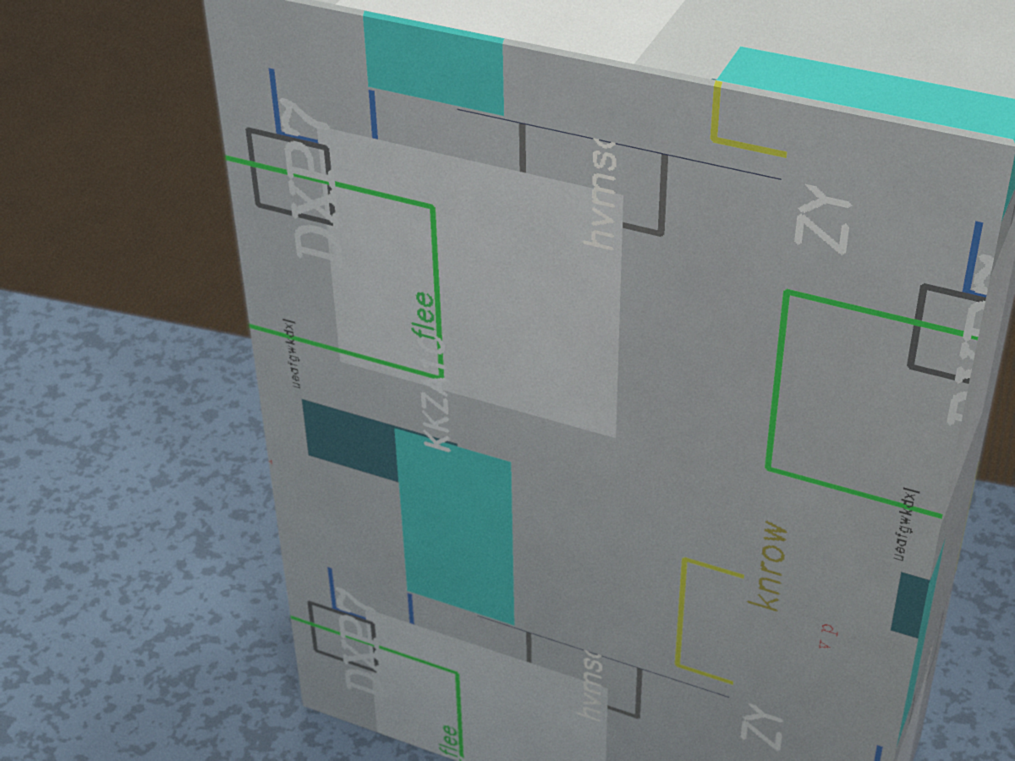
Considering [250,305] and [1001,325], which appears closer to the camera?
[1001,325]

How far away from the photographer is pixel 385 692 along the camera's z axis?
457 mm

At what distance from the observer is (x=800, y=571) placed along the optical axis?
14.39 inches

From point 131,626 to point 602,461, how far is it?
195 millimetres

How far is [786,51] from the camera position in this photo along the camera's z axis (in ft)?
1.022

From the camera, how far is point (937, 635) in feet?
1.384

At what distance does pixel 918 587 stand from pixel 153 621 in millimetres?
245

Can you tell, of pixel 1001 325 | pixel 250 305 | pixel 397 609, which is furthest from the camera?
pixel 397 609

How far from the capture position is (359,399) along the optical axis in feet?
1.287

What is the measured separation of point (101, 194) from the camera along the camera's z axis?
6.837 ft

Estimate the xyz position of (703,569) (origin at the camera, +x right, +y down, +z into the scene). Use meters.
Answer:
(0.044, 0.042, 0.378)

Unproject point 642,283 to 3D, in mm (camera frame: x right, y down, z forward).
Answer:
(27, -19, 337)

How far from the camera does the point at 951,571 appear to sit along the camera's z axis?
1.337 feet

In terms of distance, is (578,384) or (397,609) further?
(397,609)

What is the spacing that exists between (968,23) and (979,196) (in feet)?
0.141

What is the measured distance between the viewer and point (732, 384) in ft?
1.124

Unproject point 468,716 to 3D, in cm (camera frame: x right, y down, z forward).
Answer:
(-1.0, 8.9, 44.8)

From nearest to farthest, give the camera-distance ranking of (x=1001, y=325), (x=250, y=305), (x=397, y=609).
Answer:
(x=1001, y=325), (x=250, y=305), (x=397, y=609)

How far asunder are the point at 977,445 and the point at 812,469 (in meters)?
0.055

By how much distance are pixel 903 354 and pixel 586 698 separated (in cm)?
14.3

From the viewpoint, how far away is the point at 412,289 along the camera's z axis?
36.4cm

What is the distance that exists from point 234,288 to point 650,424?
160.7cm

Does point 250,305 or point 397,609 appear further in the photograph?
point 397,609
